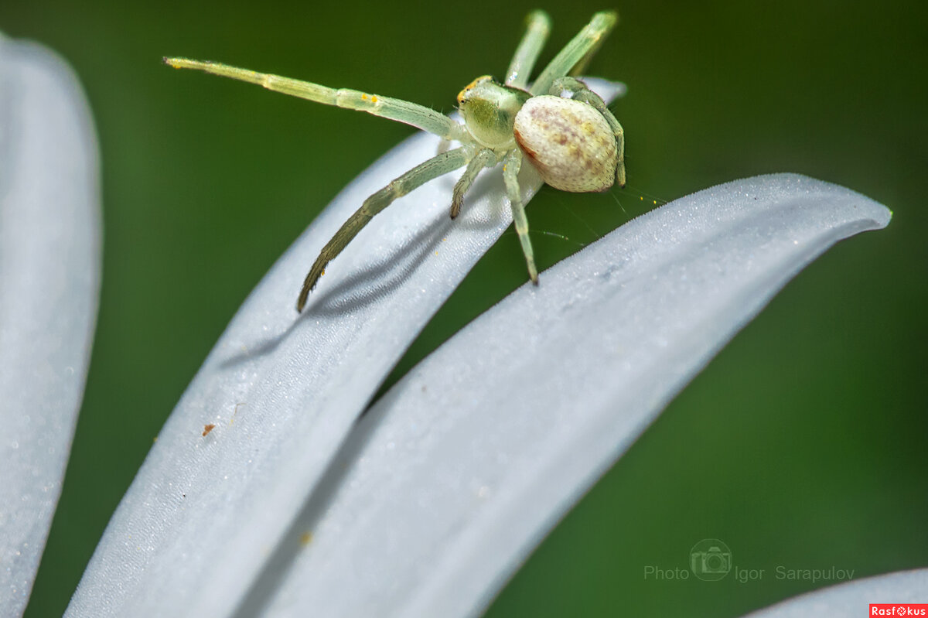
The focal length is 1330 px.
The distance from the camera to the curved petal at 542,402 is 3.7 cm.
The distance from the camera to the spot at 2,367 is 4.5 cm.
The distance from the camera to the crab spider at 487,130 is 5.0 cm.
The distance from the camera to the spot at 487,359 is 3.9 cm.
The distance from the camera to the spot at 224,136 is 6.6 cm.
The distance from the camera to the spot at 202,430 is 4.3 cm.
